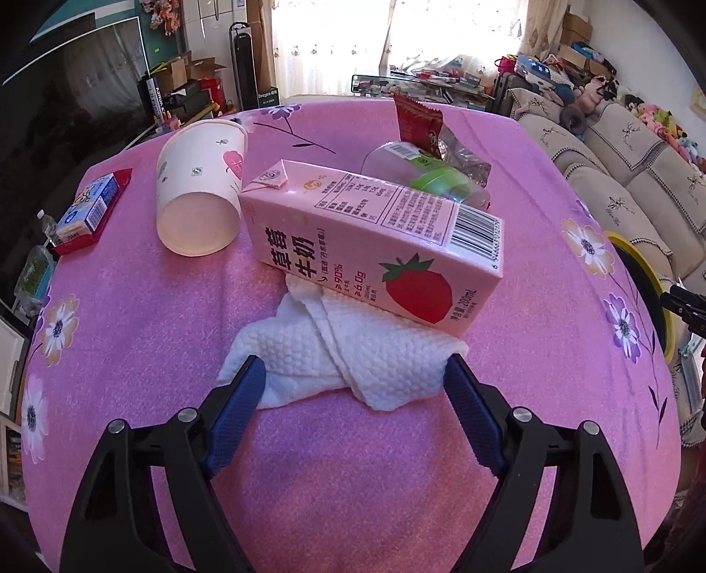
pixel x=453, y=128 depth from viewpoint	26.3 cm
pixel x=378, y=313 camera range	12.6 cm
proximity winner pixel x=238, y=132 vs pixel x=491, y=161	Pixel x=238, y=132
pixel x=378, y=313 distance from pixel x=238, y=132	16.2 cm
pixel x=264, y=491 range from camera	9.0 cm
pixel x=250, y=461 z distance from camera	9.7 cm
